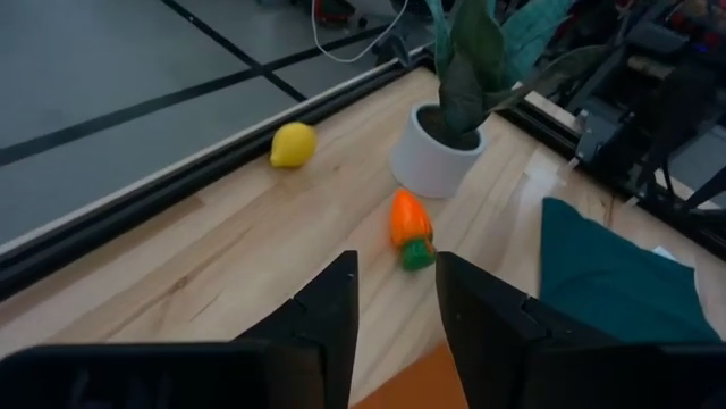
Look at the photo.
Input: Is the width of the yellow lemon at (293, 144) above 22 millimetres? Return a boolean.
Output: True
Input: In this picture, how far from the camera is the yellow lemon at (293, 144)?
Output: About 38.3 centimetres
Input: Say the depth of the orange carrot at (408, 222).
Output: About 36.2 centimetres
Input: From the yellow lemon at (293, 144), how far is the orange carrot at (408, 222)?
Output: About 14.4 centimetres
